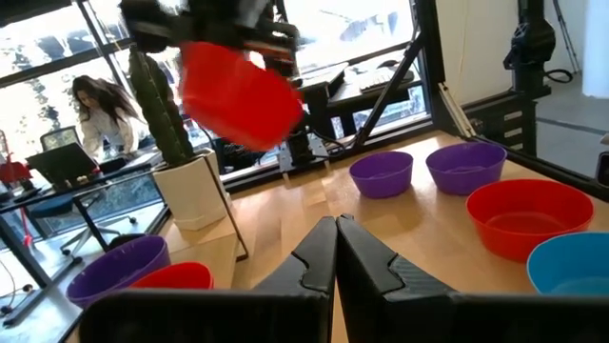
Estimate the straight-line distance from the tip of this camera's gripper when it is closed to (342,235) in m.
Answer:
0.024

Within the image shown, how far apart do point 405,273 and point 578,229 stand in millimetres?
341

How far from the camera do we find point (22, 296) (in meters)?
2.172

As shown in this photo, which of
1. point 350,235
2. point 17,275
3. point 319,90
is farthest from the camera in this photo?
point 17,275

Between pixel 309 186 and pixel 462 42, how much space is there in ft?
8.297

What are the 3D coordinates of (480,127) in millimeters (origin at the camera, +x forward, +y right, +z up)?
(760, 429, 117)

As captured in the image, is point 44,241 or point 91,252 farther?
point 44,241

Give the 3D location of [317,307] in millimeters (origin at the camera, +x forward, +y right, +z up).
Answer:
(34, 1, -15)

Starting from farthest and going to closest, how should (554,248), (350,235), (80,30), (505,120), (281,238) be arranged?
(80,30) > (505,120) > (281,238) > (554,248) > (350,235)

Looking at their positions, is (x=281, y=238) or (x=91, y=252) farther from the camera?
(x=91, y=252)

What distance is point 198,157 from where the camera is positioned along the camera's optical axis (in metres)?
0.620

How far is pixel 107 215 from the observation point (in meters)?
3.073

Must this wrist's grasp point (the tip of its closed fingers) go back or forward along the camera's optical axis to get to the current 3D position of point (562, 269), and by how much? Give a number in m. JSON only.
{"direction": "forward", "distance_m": 0.181}

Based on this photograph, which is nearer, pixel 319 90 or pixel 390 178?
pixel 390 178

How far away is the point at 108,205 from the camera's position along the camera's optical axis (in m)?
3.042

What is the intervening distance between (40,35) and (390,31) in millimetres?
3169

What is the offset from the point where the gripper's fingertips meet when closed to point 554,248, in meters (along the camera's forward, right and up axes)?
(0.179, 0.224, -0.051)

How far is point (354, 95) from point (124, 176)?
1.449 meters

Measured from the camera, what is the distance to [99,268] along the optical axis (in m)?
0.408

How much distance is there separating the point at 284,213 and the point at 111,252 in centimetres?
29.2

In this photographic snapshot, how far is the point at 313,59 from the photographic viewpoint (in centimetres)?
299.9

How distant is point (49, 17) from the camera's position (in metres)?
2.640

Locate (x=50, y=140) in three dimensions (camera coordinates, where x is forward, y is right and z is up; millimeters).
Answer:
(2407, -2027, 268)

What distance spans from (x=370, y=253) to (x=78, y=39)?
3568 mm

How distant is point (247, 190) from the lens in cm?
77.8

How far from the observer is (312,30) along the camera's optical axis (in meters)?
2.920

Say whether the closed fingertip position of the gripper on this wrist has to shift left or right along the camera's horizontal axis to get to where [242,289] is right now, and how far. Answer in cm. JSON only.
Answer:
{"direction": "left", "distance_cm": 10.2}
